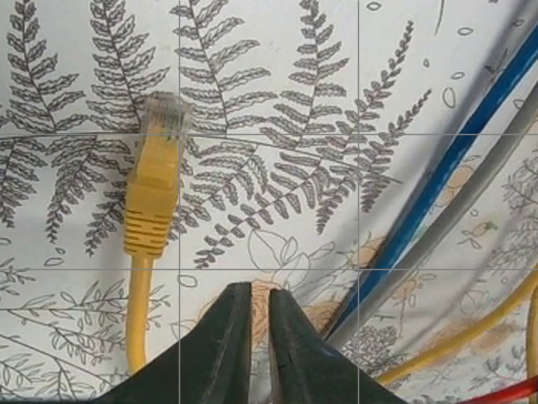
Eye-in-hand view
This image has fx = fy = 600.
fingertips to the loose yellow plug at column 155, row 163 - 43 mm
